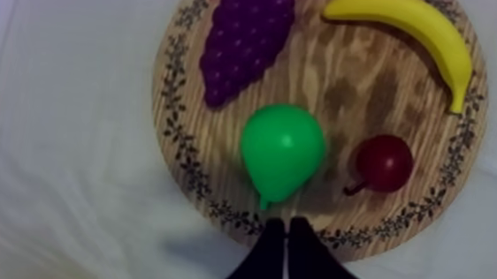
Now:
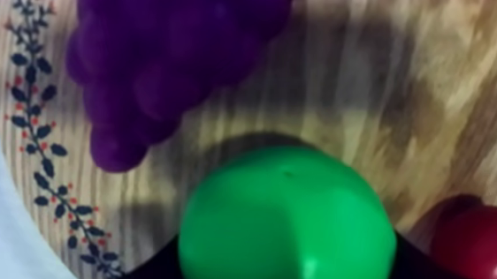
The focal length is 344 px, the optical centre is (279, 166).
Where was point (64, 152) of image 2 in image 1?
[184, 109]
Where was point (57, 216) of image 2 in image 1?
[173, 142]
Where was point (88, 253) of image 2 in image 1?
[185, 162]
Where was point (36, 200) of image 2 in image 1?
[164, 133]
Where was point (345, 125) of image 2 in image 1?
[308, 100]
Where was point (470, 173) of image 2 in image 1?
[379, 125]
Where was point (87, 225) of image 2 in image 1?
[188, 146]
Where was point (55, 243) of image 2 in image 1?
[168, 156]
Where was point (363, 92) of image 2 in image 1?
[314, 85]
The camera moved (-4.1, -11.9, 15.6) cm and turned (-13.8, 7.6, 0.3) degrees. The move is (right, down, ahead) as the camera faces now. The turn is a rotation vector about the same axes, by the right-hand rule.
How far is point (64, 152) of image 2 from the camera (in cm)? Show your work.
Same point in image 1: (184, 109)
Lens distortion: too large to triangulate
Estimated depth: about 12.0 cm
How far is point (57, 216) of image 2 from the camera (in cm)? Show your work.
Same point in image 1: (173, 142)
Lens distortion: too large to triangulate
Estimated depth: about 12.9 cm
